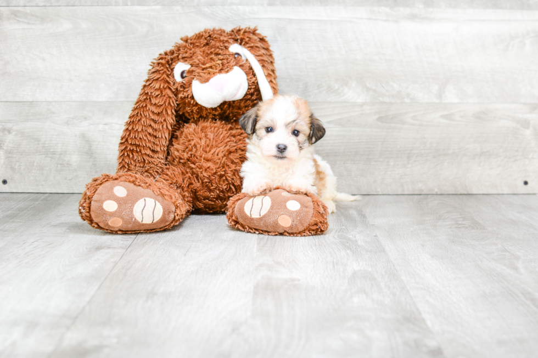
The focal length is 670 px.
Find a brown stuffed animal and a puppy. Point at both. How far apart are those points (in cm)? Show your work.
Brown stuffed animal: at (193, 141), depth ≈ 121.7 cm
Puppy: at (287, 151), depth ≈ 112.2 cm
Offset across the image ≈ 17.0 cm
Depth offset = 121.7 - 112.2 = 9.5 cm
Total distance = √(offset across the image² + depth offset²) = √(17.0² + 9.5²) = 19.5 cm
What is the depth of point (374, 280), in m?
0.963
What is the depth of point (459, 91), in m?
1.412
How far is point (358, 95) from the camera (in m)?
1.399
